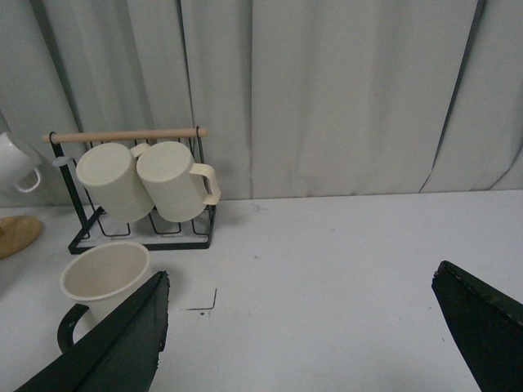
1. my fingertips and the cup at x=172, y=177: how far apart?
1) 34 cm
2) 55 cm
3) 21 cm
1
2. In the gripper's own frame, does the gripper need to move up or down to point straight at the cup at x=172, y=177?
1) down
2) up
1
